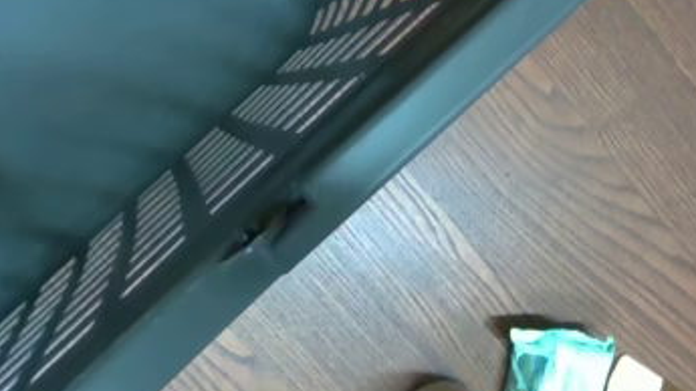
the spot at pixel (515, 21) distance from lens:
169 millimeters
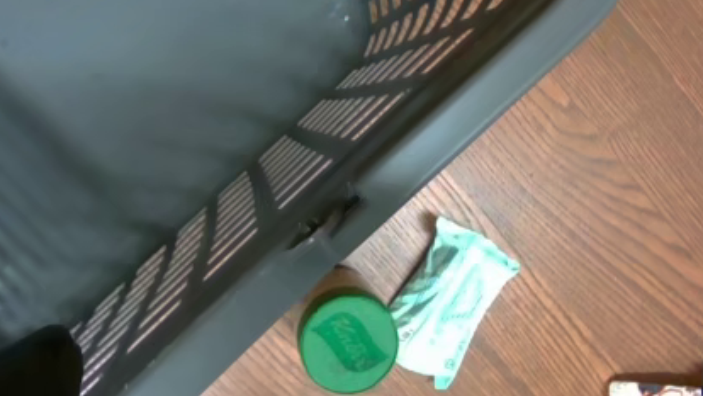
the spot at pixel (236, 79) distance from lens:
415 millimeters
